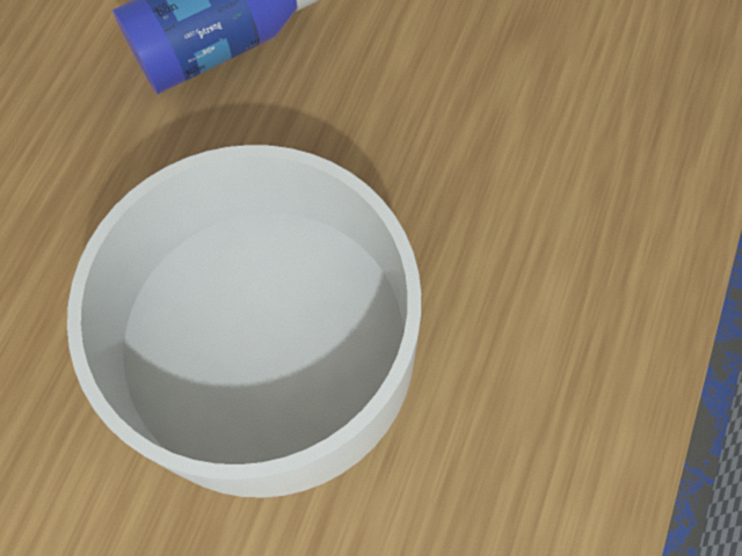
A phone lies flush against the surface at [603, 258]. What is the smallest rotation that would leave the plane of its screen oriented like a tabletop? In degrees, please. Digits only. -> 0
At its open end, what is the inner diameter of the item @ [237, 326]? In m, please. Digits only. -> 0.122
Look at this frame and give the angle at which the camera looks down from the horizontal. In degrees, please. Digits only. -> 69
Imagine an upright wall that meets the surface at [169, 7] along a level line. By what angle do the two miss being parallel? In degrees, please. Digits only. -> 82
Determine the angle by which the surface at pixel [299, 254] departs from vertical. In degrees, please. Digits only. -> 90
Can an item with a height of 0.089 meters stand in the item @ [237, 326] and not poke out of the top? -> no
